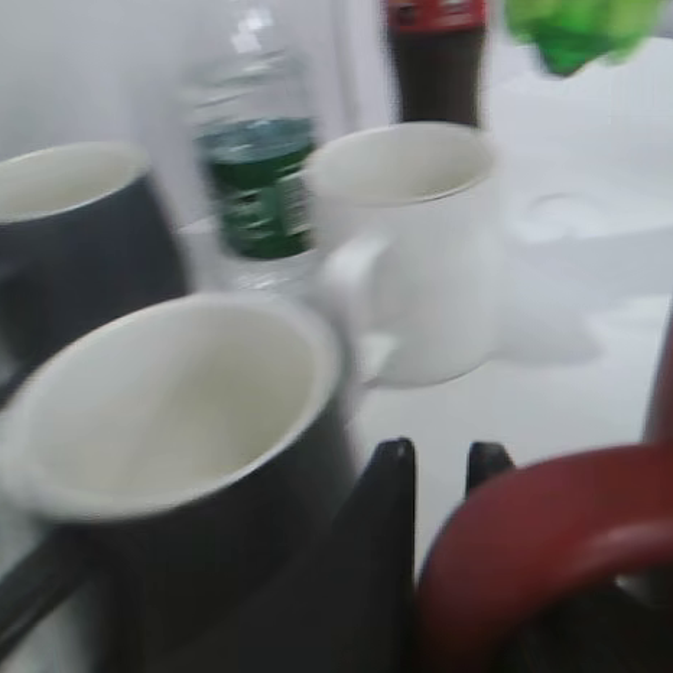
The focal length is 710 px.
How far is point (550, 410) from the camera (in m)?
0.288
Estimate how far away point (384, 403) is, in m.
0.298
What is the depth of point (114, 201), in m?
0.291
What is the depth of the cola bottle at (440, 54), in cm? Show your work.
Real size ≈ 5.1 cm
Edge pixels: (390, 54), (483, 54)
Size in the image = 483 − 390 = 93 px
Distance from the camera = focal length × real size ÷ size in the image = 710 × 5.1 ÷ 93 = 38.9 cm
